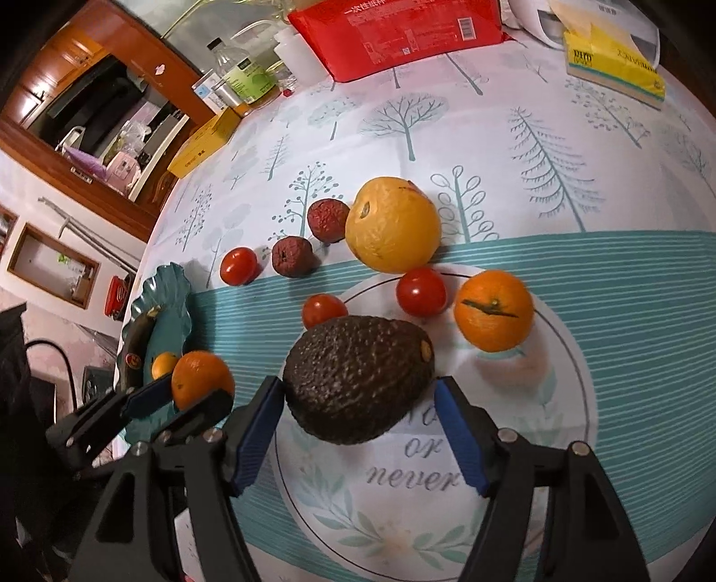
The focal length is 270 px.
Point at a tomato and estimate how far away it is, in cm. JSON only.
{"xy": [421, 293], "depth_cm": 13.6}
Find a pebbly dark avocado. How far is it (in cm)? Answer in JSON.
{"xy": [356, 372], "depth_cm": 10.1}
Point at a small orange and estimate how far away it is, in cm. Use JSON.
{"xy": [493, 304], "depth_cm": 10.7}
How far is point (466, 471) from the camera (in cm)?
7.3
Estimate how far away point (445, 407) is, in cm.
10.1
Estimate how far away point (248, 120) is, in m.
0.42
